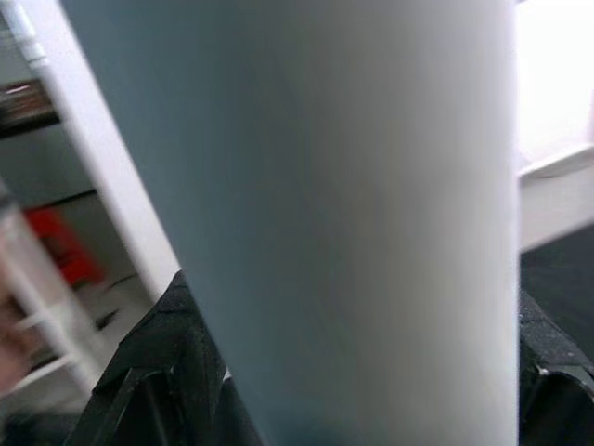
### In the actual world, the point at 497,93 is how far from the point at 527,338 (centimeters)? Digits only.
4.4

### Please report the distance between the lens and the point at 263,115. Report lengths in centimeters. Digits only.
4.1

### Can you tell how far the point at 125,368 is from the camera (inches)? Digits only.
2.4

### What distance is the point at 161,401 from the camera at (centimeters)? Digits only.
6.3

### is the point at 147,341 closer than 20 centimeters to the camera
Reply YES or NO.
YES

